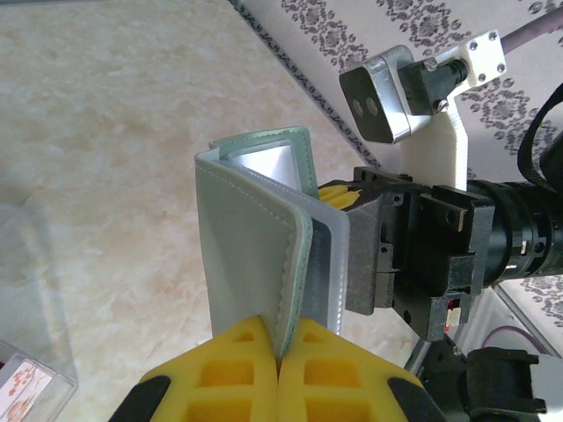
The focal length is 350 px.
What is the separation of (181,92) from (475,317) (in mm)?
615

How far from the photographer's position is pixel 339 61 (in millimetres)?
672

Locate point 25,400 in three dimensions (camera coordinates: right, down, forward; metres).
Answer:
(-0.197, 0.147, 0.270)

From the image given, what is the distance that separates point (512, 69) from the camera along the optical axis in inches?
20.05

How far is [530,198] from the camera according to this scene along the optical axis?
0.181 m

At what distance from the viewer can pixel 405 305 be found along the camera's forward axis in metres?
0.171

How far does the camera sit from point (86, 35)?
18.95 inches

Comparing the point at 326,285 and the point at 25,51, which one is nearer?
the point at 326,285

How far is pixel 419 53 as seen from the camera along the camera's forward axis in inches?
22.82

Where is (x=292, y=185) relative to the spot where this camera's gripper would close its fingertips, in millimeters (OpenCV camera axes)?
(7, -48, 76)

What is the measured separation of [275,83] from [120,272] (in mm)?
438

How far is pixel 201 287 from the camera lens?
15.68 inches

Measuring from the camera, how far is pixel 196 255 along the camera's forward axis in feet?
1.353

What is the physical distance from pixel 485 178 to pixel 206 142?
1.578 feet

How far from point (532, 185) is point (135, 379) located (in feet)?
1.163

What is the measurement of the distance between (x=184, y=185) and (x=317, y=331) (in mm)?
392

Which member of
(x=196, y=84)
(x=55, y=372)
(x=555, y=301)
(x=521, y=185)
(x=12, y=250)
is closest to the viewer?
(x=521, y=185)

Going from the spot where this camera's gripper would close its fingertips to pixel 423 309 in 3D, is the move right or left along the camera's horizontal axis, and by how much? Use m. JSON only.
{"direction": "right", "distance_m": 0.067}

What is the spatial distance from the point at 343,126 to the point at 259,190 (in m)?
0.682

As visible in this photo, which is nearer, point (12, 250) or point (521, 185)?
point (521, 185)

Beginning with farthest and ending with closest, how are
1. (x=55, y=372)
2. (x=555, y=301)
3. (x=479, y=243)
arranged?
(x=555, y=301)
(x=55, y=372)
(x=479, y=243)

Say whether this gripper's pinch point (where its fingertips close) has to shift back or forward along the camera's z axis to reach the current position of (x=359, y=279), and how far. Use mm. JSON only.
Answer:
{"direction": "forward", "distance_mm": 71}

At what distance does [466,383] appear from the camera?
40.8cm

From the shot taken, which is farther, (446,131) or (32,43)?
(32,43)

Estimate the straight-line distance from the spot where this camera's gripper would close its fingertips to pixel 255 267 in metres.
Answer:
0.021

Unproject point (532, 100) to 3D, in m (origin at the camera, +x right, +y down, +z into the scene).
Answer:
(0.384, -0.169, 0.511)

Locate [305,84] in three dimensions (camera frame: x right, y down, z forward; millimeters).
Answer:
(65, -278, 745)
